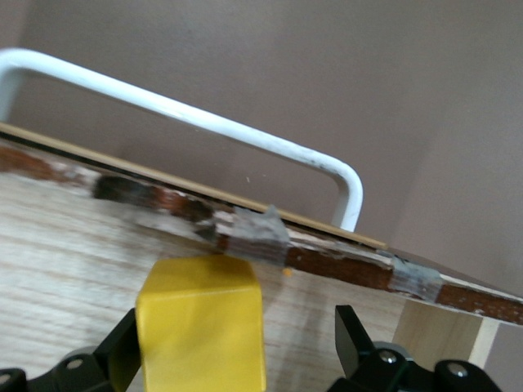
Query: hey, could you tell me where the handle is compared to the gripper's fingertips? i'd like x, y, z in mm, with the camera's axes being x right, y up, z backward.
Result: (-83, 112, 44)
